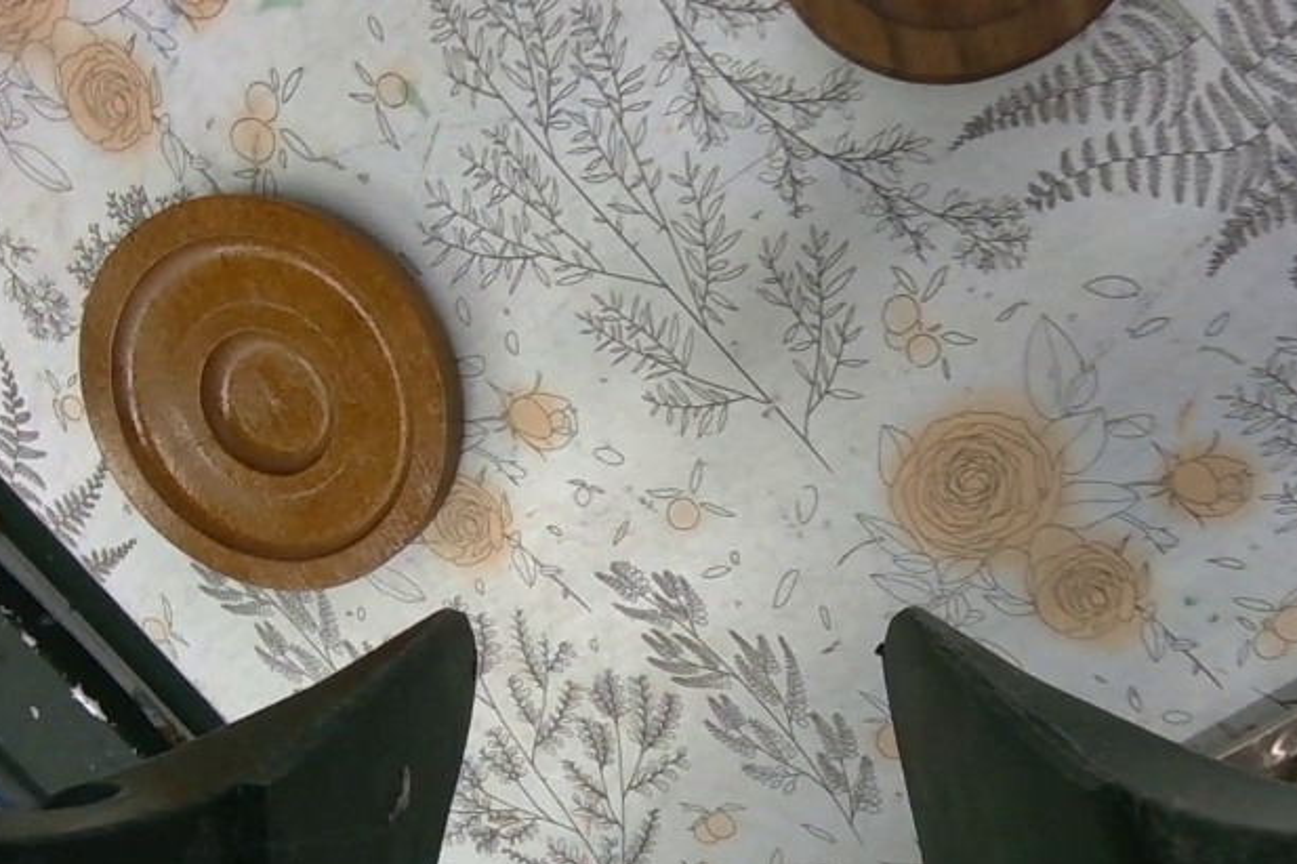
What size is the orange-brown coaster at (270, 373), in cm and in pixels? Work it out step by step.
Real span ≈ 10.7 cm
Opposite edges: (179, 206), (362, 573)
Span in pixels = √((362 − 179)² + (573 − 206)²) = 410 px
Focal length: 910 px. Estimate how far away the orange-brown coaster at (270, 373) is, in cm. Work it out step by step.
Depth = focal length × real span / span in pixels = 910 × 10.7 / 410 = 23.7 cm
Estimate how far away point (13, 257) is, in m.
0.260
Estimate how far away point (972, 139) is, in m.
0.212
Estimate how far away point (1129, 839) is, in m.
0.067
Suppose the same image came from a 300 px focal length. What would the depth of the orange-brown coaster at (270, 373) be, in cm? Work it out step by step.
Depth = focal length × real span / span in pixels = 300 × 10.7 / 410 = 7.8 cm
